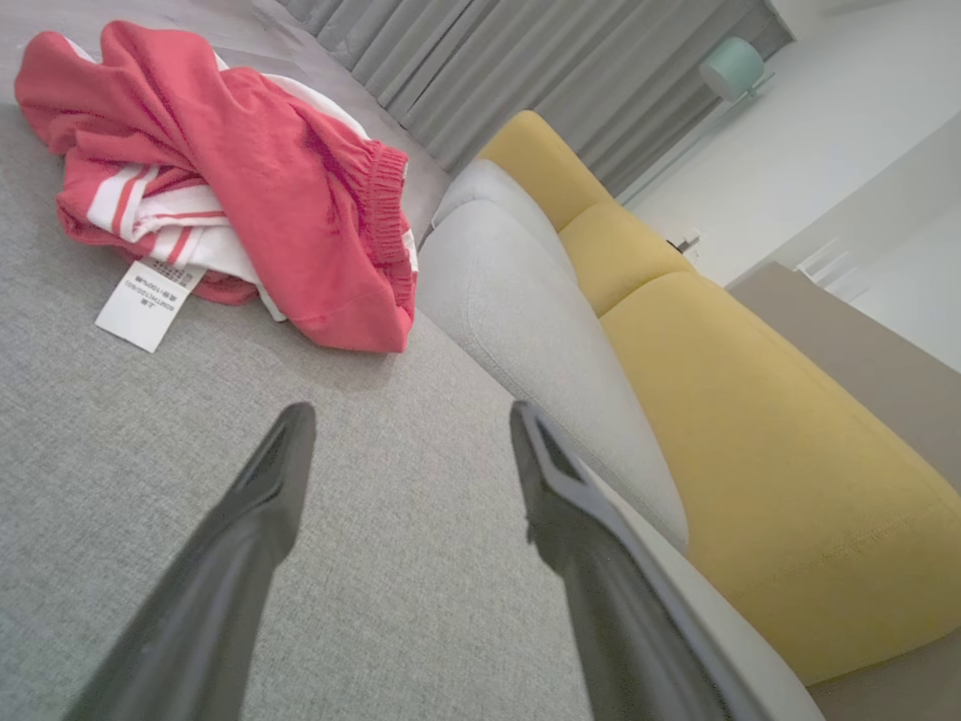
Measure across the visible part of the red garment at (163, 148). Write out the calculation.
Physical size ~ 22.1 cm
Endpoints: (15, 85), (408, 254)
Size in the image = sqrt((408 - 15)**2 + (254 - 85)**2) = 428 px
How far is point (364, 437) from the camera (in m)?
0.268
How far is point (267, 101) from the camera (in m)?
0.245
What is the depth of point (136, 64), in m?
0.222
